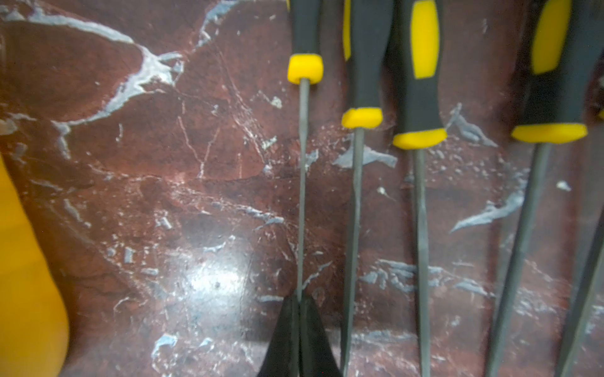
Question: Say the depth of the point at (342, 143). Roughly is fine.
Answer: 9 centimetres

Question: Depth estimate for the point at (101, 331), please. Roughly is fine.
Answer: 10 centimetres

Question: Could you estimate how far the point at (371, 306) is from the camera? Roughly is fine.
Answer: 10 centimetres

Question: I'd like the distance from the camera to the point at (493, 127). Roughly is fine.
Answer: 9 centimetres

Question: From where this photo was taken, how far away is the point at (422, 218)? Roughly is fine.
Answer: 9 centimetres

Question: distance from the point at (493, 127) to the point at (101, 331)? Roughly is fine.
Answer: 20 centimetres

